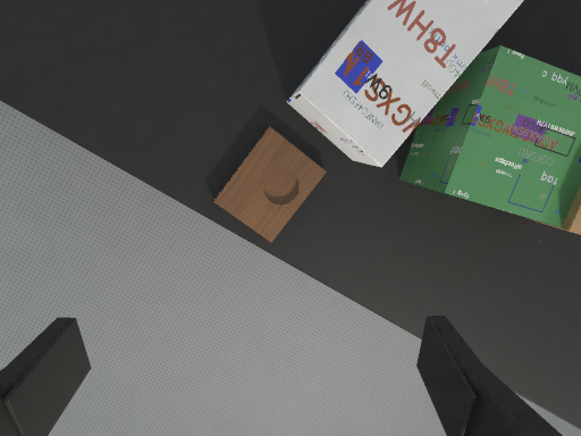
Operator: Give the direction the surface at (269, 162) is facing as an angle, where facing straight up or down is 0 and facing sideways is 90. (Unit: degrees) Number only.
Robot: 1
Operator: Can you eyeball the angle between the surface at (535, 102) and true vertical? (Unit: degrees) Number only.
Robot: 90
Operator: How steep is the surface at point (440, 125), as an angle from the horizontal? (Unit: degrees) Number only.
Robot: 90
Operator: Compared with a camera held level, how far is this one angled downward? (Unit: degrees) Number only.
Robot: 75
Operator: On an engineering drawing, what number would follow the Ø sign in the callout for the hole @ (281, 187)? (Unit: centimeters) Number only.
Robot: 2.6
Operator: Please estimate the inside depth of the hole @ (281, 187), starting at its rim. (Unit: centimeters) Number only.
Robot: 0.3
